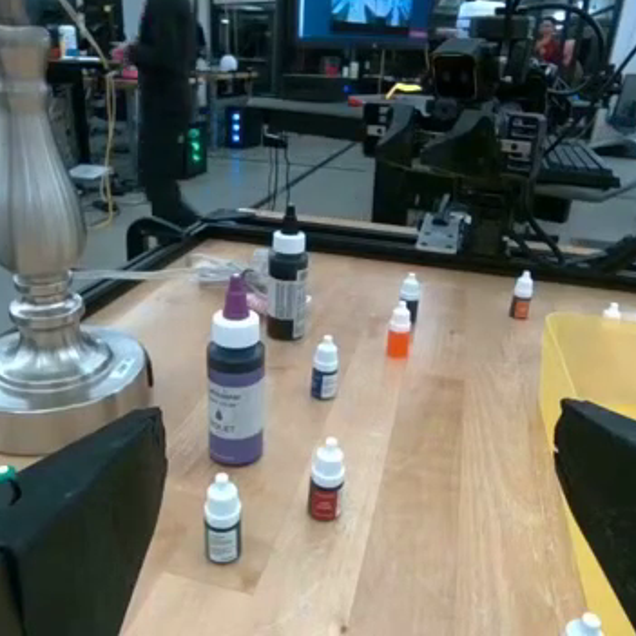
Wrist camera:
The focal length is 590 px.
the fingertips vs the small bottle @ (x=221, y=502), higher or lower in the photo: Higher
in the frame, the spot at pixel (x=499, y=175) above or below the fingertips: Above
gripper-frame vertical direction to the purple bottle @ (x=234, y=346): Down
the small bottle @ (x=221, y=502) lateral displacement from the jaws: Left by 4.9 cm
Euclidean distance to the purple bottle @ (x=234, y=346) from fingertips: 22.5 cm
